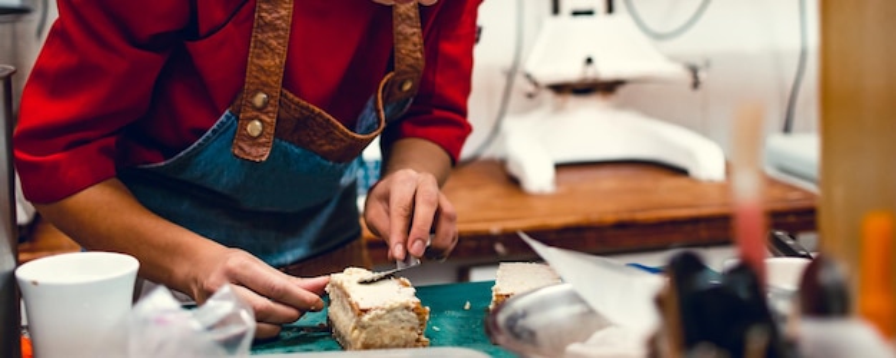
Measure the width of the slice of cake seen at (375, 312) from the image.
A: 0.04 m
B: 0.33 m
C: 0.08 m
D: 0.17 m
C
